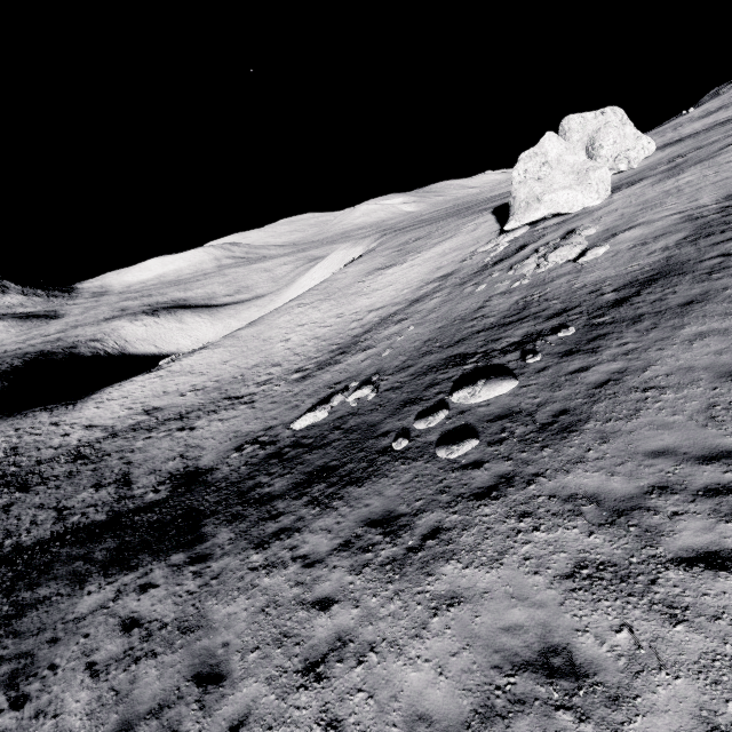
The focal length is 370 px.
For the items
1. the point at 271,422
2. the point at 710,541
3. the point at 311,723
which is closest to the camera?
the point at 710,541

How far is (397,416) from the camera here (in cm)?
1283

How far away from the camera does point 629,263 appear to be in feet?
47.7

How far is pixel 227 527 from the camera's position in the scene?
11.5 meters

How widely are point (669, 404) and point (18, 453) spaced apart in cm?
4473

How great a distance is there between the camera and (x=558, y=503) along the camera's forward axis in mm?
6281

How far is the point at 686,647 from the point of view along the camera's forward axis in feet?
13.1

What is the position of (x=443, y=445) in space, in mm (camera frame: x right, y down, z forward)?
(1987, 2046, 9422)

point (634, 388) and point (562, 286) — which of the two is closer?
point (634, 388)

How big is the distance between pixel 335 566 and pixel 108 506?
674 inches

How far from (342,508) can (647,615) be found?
6368mm

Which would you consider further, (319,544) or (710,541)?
(319,544)

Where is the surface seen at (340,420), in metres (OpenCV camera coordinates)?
(-1.09, 2.31, 15.53)

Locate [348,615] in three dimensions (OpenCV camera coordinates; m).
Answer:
(-0.31, 4.36, 6.39)

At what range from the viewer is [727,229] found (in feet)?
42.5

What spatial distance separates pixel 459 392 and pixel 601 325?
4960mm

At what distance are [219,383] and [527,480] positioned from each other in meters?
33.2

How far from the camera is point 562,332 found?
11961mm

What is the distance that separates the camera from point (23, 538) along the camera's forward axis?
18422 mm

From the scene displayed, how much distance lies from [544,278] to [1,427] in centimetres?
5614

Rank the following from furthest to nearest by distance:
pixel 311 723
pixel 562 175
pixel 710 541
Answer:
pixel 562 175 > pixel 311 723 > pixel 710 541

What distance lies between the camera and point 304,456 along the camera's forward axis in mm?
13703

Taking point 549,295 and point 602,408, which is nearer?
point 602,408
